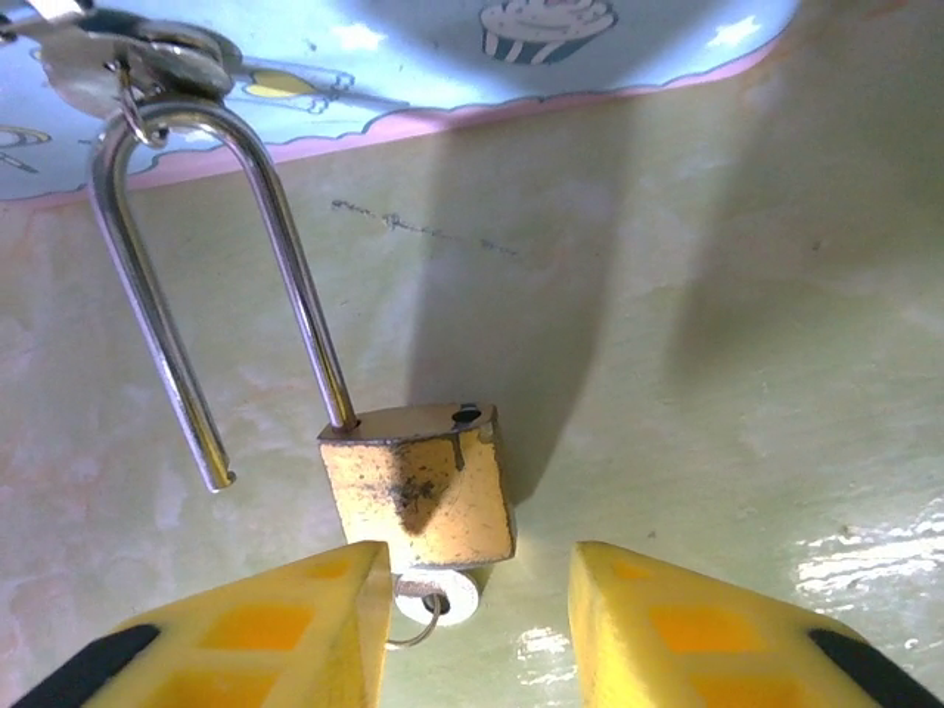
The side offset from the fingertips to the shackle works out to 3.9 centimeters to the left.
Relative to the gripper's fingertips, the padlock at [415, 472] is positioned 1.0 centimeters to the left, 1.1 centimeters up and 0.3 centimeters forward.
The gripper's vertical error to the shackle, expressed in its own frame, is 6.4 centimeters up.
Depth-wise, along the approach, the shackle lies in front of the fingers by 0.7 centimeters.
